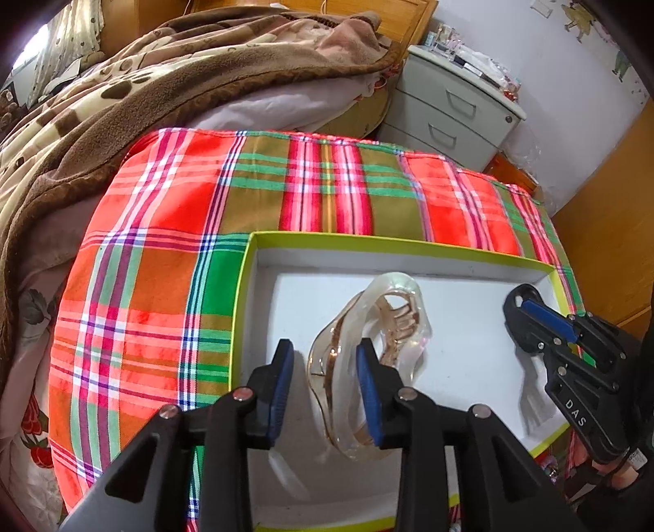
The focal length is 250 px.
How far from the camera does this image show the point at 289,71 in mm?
311

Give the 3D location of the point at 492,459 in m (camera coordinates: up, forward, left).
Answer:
(-0.050, 0.045, -0.047)

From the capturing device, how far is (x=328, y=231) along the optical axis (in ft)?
0.561

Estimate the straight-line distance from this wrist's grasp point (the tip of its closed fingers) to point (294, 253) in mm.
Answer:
55

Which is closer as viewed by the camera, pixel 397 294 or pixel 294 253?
pixel 397 294

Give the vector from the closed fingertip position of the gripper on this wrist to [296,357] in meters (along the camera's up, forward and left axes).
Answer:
(-0.007, 0.002, 0.015)

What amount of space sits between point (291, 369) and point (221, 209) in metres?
0.121

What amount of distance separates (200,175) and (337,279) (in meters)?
0.135

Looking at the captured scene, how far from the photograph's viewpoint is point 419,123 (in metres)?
0.662

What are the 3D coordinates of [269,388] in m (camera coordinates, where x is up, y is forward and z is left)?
(-0.038, 0.083, 0.019)

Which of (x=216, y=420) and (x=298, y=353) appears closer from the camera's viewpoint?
(x=216, y=420)

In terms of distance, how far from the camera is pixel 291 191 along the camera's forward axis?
0.184 metres

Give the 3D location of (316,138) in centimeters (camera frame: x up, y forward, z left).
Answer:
(14.0, 22.0, 0.7)

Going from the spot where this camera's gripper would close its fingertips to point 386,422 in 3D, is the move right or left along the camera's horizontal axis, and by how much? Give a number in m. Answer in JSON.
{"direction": "right", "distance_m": 0.020}

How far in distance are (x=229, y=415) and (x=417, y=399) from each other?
6.1 cm

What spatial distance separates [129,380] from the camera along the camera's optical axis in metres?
0.105

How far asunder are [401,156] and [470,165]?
0.674 meters

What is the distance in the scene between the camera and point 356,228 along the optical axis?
17.4 centimetres

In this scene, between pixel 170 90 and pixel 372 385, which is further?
pixel 170 90

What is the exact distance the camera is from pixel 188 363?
120 millimetres

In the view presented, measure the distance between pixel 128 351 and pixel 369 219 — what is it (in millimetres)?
185

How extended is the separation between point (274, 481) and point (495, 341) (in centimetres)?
18.1

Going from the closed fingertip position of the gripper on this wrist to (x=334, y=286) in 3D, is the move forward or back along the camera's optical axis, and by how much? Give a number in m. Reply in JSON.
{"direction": "forward", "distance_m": 0.025}

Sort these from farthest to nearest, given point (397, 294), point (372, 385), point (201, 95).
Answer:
point (201, 95), point (397, 294), point (372, 385)

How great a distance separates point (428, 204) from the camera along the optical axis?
0.198 m

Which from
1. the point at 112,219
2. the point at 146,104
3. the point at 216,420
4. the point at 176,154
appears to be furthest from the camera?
the point at 146,104

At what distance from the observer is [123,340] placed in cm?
11.4
